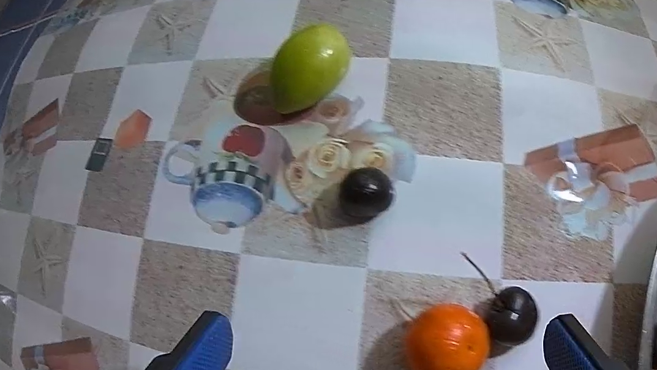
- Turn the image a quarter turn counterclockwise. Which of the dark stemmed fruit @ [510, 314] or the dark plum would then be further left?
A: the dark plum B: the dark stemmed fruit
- A: the dark plum
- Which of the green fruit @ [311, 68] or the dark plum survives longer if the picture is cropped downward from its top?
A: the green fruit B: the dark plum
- B: the dark plum
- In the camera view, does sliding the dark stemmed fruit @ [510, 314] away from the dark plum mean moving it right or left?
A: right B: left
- A: right
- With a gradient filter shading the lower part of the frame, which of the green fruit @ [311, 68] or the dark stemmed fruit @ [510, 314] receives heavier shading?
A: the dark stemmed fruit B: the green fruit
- A: the dark stemmed fruit
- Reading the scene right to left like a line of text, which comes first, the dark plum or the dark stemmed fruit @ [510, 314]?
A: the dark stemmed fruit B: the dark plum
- A: the dark stemmed fruit
